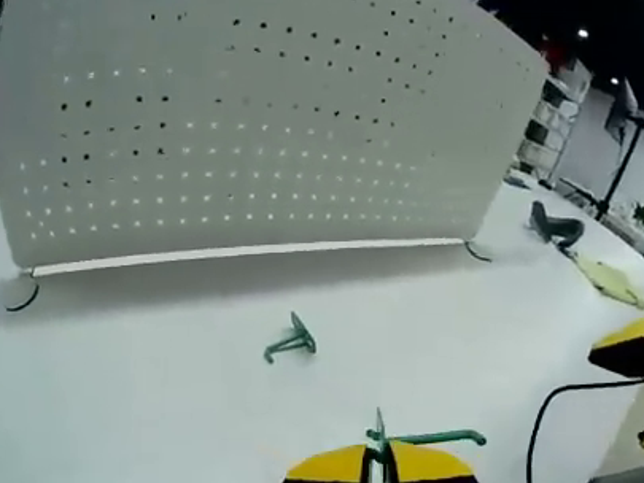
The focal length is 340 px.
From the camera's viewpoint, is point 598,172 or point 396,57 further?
point 598,172

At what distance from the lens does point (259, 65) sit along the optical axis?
0.287 metres

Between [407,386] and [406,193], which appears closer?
[407,386]

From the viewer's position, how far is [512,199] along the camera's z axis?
103.2cm

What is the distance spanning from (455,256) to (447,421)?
1.081ft

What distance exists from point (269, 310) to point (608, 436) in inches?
16.47

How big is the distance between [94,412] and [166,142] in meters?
0.241

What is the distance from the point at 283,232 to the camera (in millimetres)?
409

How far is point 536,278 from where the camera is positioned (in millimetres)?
532

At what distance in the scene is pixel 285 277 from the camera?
0.378m

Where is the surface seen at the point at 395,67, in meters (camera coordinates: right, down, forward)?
(0.074, -0.199, 0.337)

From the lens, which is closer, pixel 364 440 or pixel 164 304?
pixel 364 440

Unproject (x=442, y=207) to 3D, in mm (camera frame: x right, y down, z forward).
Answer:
(186, -57, 500)

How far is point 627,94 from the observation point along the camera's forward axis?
119.0cm

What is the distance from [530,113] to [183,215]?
53.4 cm

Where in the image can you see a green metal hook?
(423, 439)

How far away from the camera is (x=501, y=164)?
1.641 feet

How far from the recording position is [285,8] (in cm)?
26.0

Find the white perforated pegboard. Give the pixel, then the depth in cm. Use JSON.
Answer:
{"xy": [252, 89], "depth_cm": 29.8}
